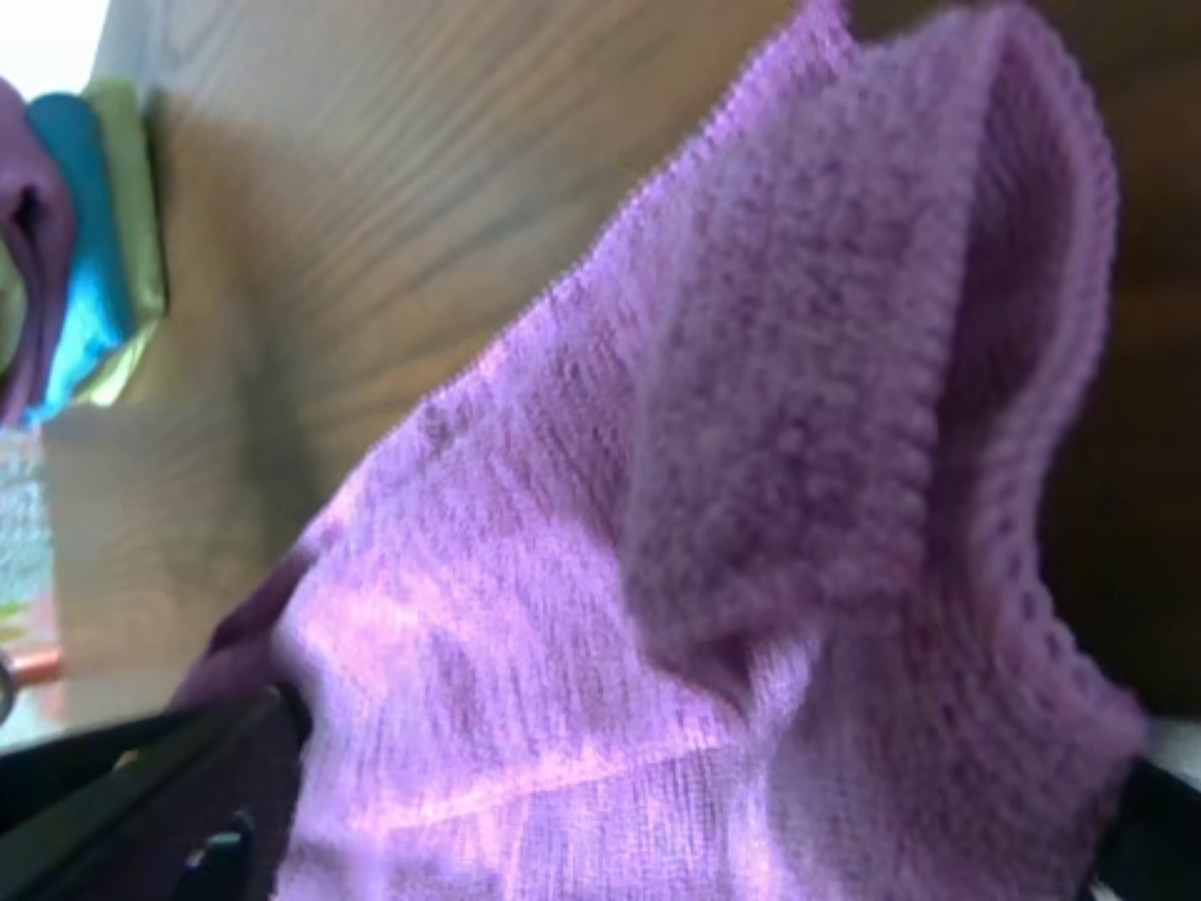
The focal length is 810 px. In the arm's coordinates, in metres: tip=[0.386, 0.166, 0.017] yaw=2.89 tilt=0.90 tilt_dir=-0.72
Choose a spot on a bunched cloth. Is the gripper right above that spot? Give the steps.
Bunched cloth: at (769, 501)
Where the gripper would land: (732, 699)
Offset right in the image: about 0.029 m
Offset up in the image: about 0.032 m
Image right, in the arm's axes = (cos(yaw), sin(yaw)) = (cos(2.89), sin(2.89)) = (-0.969, 0.249)
Image up, in the arm's axes = (-sin(yaw), cos(yaw)) = (-0.249, -0.969)
Move = offset right * image right + offset up * image up = 0.029 * (-0.969, 0.249) + 0.032 * (-0.249, -0.969) = (-0.036, -0.024) m
Goal = tip + move = (0.386, 0.166) + (-0.036, -0.024) = (0.350, 0.142) m
Distance to move = sqrt((-0.036)^2 + (-0.024)^2) = 0.043 m
Lined up (within 0.02 m)? 0.043 >= 0.02, so no
